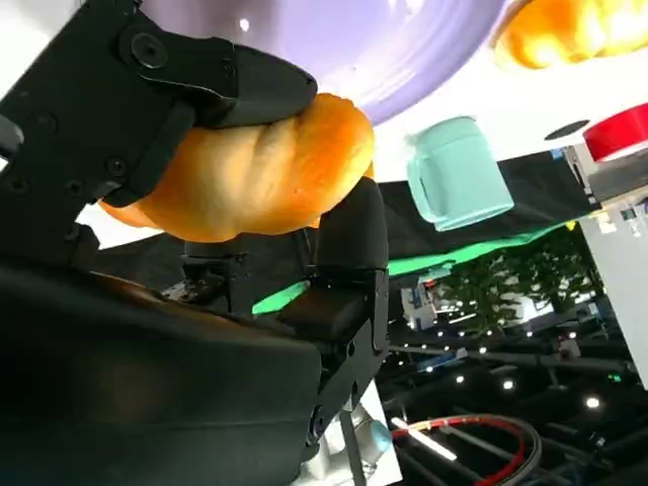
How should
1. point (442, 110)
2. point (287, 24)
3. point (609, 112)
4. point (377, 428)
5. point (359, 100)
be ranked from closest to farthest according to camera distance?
point (287, 24) < point (359, 100) < point (442, 110) < point (609, 112) < point (377, 428)

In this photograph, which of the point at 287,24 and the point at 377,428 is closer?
the point at 287,24

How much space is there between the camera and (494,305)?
173.65 inches

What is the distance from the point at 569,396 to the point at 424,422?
5.625 feet

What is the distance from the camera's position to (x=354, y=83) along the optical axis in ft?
0.818

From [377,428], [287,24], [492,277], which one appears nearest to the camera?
[287,24]

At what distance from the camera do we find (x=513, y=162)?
3.093 feet

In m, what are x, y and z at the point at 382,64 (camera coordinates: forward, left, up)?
(0.236, -0.035, 0.109)

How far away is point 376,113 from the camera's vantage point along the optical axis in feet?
0.877

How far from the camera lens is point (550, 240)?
3961mm

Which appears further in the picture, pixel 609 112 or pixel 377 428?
pixel 377 428

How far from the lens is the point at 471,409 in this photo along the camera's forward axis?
500.8cm

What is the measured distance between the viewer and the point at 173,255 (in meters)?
0.777

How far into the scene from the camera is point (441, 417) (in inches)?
198.16

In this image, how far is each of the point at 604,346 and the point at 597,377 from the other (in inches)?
14.70

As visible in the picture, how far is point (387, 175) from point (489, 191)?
0.172 metres

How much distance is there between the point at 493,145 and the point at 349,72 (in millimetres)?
346

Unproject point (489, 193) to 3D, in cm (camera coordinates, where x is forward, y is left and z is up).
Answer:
(36.7, -15.3, 4.9)

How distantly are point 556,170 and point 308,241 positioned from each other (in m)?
0.635

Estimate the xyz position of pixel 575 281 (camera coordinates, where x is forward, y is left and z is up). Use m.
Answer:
(4.045, -2.582, -0.363)

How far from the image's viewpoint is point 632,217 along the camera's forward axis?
2.030 metres

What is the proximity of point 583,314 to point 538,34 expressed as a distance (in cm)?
499.4

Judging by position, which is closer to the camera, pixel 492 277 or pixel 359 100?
pixel 359 100
